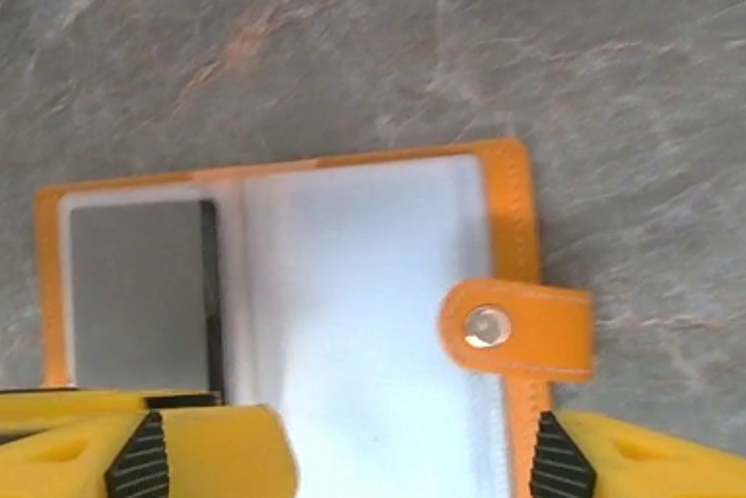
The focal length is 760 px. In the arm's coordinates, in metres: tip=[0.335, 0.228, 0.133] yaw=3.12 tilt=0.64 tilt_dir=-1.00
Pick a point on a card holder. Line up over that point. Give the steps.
Card holder: pixel (344, 335)
Where the gripper would land: (491, 336)
Gap right in the picture ≈ -0.044 m
Gap up in the picture ≈ -0.006 m
Picture right, in the arm's axes = (cos(yaw), sin(yaw)) = (cos(3.12), sin(3.12)) = (-1.000, 0.022)
Picture up, in the arm's axes = (-sin(yaw), cos(yaw)) = (-0.022, -1.000)
Move = gap right * picture right + gap up * picture up = -0.044 * (-1.000, 0.022) + (-0.006) * (-0.022, -1.000) = (0.044, 0.005) m
Target = tip + move = (0.335, 0.228) + (0.044, 0.005) = (0.379, 0.233) m
Length of the move = sqrt(0.044^2 + 0.005^2) = 0.044 m
Lined up to begin with (within 0.02 m)? 0.044 >= 0.02, so no
